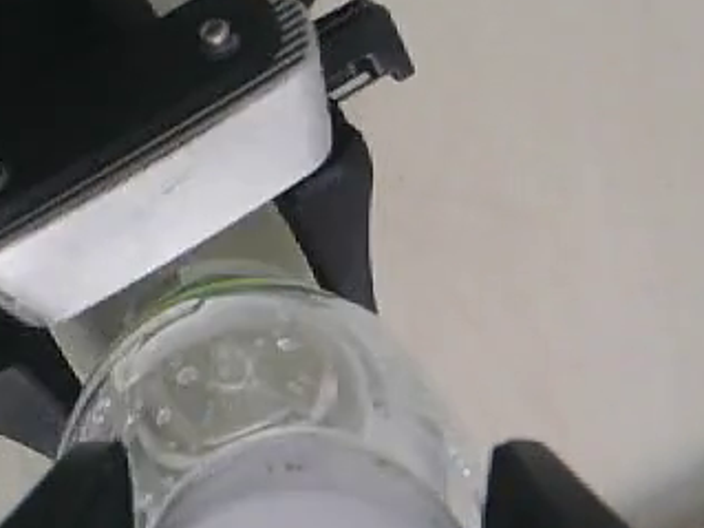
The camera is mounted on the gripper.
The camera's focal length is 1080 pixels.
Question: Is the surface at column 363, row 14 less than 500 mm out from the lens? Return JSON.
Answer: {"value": true}

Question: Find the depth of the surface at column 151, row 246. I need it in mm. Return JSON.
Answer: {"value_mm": 192}

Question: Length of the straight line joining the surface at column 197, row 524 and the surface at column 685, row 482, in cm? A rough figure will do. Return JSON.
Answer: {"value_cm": 30}

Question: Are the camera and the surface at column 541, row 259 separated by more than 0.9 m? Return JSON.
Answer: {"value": false}

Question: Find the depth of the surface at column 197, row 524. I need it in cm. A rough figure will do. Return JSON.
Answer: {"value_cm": 10}

